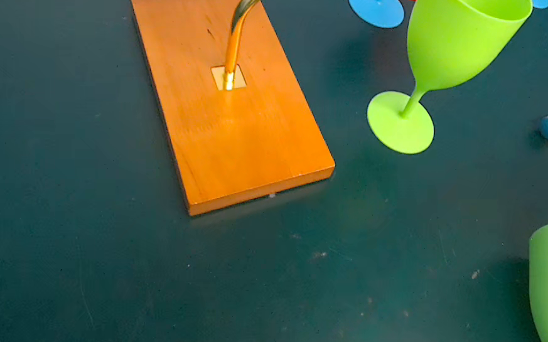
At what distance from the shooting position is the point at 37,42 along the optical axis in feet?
1.283

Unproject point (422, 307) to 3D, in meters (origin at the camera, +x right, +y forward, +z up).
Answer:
(0.118, 0.323, -0.100)

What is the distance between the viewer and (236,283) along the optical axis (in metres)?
0.317

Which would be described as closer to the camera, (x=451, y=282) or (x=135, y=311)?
(x=135, y=311)

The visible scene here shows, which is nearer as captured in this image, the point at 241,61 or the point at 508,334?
the point at 508,334

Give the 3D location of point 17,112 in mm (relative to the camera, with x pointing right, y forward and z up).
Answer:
(-181, 359, 43)

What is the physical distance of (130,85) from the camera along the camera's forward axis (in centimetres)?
38.4

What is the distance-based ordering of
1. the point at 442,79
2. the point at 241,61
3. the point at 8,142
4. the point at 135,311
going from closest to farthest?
the point at 135,311, the point at 442,79, the point at 8,142, the point at 241,61

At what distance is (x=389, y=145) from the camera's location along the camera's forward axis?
39.1 centimetres

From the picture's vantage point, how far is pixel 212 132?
13.74 inches

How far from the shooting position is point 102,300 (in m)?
0.304

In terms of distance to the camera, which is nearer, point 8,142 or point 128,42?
point 8,142

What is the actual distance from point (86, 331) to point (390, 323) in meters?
0.199

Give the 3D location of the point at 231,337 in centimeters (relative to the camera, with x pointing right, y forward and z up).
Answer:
(-2.3, 30.0, -10.1)

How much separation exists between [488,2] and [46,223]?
349mm

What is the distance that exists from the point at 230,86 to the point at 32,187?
0.150 meters

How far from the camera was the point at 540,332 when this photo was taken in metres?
0.309

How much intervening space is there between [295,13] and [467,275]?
1.005 ft

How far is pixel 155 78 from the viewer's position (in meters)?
0.364

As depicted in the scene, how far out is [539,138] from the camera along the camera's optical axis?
42.7 cm

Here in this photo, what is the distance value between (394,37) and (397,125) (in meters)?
0.123

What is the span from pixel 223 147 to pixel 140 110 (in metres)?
0.079

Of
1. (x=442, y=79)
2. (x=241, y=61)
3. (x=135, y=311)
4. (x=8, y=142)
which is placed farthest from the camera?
(x=241, y=61)
